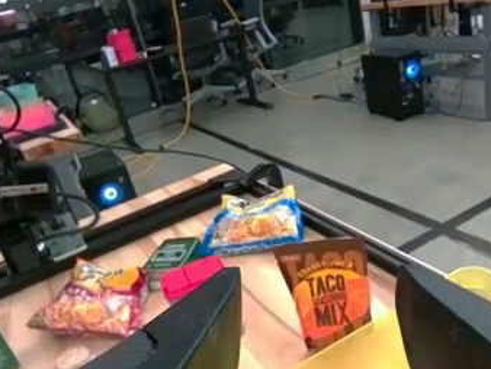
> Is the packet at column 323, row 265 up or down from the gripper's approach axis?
Down.
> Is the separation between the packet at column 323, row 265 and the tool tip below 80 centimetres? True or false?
True.
